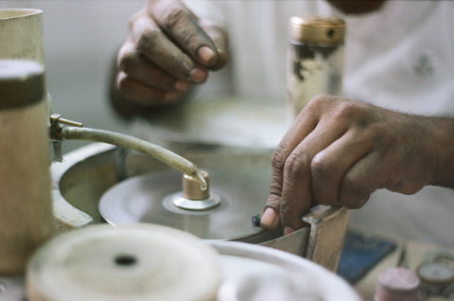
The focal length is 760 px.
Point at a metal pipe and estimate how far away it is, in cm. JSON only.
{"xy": [137, 148], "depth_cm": 77.6}
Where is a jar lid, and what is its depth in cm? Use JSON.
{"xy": [317, 30], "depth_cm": 89.3}
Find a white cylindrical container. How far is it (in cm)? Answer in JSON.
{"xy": [314, 60], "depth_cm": 91.3}
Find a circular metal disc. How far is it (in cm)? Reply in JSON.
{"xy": [198, 223], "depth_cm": 86.9}
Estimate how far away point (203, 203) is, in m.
0.903
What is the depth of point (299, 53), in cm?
91.7
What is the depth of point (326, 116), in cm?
82.1
